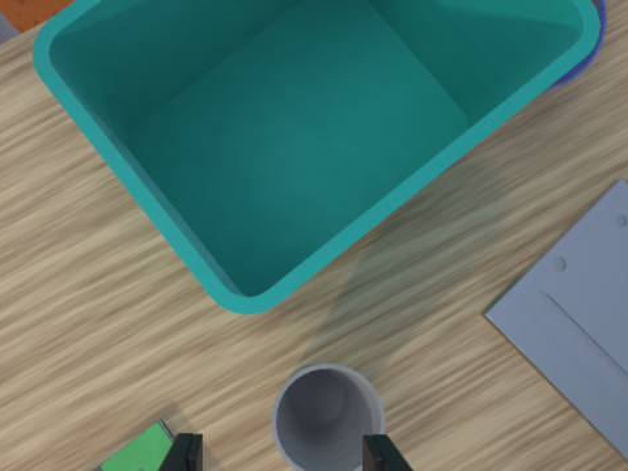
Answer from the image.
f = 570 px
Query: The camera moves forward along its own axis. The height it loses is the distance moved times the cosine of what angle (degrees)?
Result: 8
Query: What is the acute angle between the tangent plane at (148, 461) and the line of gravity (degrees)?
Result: 90
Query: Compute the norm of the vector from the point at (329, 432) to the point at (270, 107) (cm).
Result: 27
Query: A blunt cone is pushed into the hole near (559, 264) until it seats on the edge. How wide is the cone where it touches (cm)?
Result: 1
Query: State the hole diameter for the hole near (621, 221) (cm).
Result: 1
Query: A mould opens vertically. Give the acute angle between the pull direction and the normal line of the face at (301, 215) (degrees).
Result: 0
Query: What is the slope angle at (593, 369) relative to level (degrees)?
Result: 1
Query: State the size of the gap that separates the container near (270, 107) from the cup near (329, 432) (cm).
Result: 5
